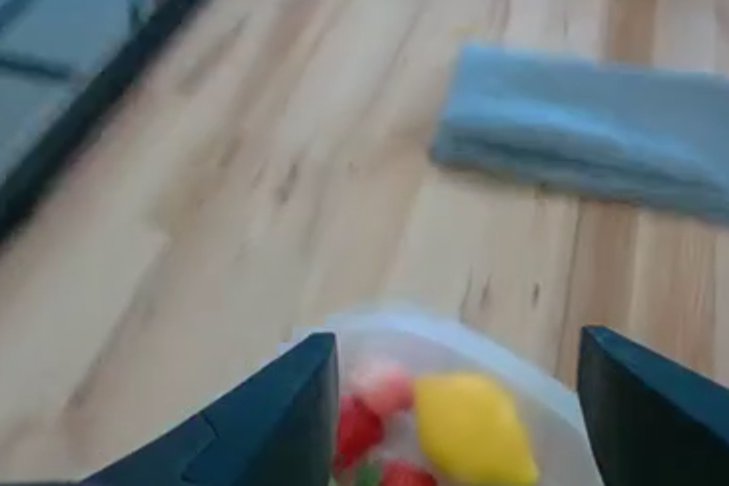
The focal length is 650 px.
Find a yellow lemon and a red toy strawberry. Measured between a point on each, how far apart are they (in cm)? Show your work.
Yellow lemon: pixel (475, 439), depth ≈ 26.2 cm
Red toy strawberry: pixel (359, 431), depth ≈ 27.8 cm
Gap across the image ≈ 4.8 cm
Depth gap = 27.8 - 26.2 = 1.6 cm
Total distance = sqrt(gap across the image^2 + depth gap^2) = sqrt(4.8^2 + 1.6^2) = 5.1 cm
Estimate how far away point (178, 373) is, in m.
0.328
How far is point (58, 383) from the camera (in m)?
0.327
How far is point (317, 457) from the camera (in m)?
0.088
